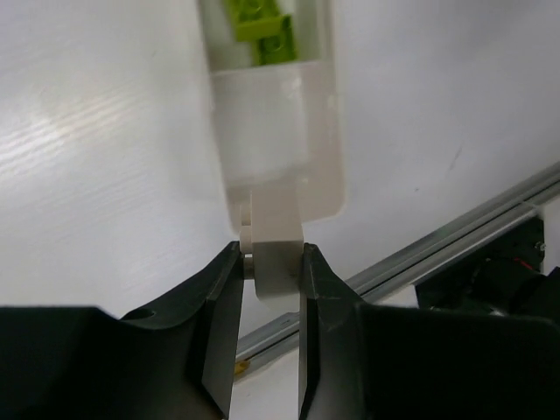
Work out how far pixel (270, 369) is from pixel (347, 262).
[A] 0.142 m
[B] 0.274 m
[A]
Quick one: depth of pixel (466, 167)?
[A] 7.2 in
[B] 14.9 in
[B]
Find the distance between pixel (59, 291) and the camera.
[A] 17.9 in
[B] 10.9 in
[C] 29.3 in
[B]
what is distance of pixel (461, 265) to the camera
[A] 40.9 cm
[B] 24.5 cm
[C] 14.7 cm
[A]
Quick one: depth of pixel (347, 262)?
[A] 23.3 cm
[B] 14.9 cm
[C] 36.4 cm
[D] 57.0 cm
[C]
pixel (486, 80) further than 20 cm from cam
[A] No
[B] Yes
[B]
